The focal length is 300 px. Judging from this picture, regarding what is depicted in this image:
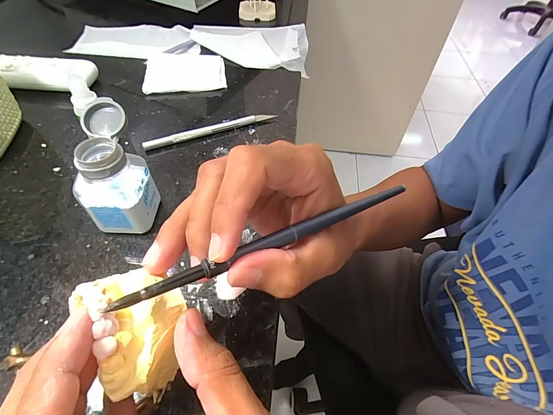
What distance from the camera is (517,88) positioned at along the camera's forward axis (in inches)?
9.99

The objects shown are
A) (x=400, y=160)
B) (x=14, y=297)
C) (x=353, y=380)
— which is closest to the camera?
(x=14, y=297)

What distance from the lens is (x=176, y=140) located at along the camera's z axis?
298 mm

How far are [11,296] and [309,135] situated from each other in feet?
4.096

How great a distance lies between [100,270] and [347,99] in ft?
3.857

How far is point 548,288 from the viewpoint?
0.217m

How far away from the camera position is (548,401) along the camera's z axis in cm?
21.8

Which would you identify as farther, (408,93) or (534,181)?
(408,93)

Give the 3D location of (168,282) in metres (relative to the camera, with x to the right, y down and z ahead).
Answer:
(-0.044, 0.030, 0.123)

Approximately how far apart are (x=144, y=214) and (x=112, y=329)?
4.84 inches

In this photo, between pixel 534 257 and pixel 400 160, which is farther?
pixel 400 160

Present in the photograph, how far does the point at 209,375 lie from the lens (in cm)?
11.6

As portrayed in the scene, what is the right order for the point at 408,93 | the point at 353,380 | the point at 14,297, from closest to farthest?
the point at 14,297 → the point at 353,380 → the point at 408,93

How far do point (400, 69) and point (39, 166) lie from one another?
118.4 centimetres

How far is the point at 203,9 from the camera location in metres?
0.502

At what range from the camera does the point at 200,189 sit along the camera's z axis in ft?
0.460

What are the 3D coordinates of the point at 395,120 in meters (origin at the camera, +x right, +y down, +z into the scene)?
(0.503, -0.370, 1.278)

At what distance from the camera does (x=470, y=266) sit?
0.280 metres

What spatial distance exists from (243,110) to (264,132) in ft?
0.149

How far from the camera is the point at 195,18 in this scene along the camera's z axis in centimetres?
50.5

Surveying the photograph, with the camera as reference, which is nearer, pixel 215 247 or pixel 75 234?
pixel 215 247

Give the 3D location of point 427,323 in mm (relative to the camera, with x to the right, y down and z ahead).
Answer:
(196, 151, 392)

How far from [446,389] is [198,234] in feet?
1.217
